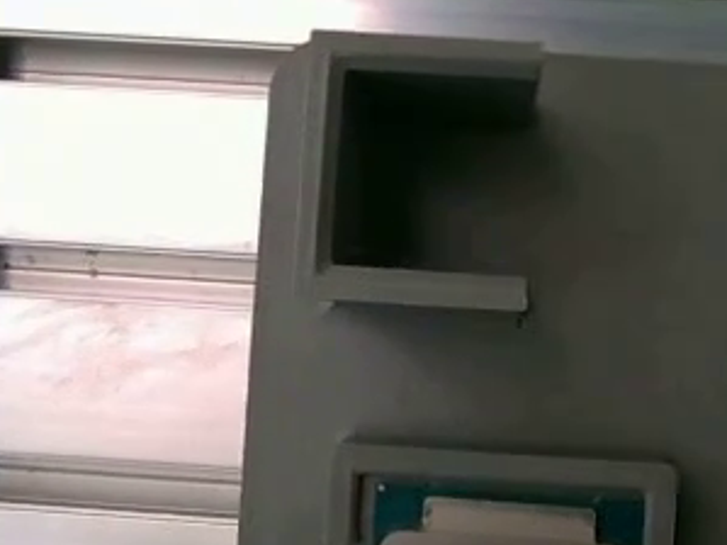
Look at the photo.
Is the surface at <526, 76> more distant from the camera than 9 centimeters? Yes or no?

yes

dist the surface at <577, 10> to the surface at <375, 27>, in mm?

I'd say 39 millimeters.

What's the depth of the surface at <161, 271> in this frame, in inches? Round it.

The depth is 7 inches.

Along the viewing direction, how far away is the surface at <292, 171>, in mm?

Estimated at 178 millimeters.

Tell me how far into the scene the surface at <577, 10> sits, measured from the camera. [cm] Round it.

Estimated at 18 centimeters.

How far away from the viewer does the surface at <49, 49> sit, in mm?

About 195 millimeters.

